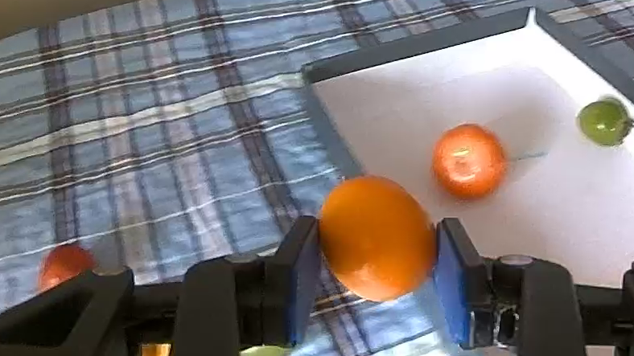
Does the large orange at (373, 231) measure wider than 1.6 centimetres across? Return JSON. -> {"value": true}
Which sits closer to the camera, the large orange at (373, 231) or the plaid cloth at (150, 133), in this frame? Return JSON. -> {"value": "large orange"}
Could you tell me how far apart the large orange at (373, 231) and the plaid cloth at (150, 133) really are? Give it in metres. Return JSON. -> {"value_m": 0.279}
